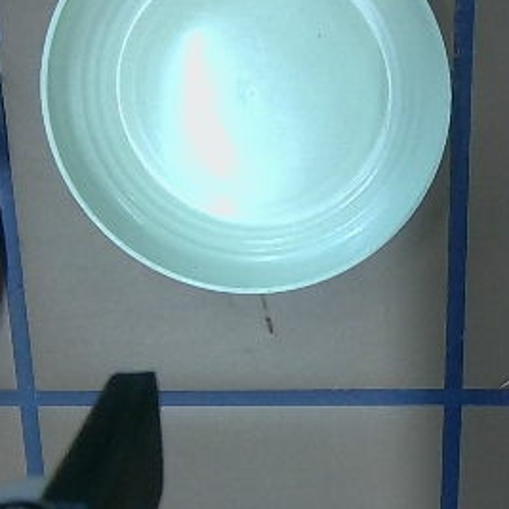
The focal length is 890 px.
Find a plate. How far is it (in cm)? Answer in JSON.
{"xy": [246, 65], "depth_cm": 44.7}
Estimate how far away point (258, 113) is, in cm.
45.2
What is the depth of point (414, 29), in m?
0.429
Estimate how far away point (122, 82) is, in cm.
44.6
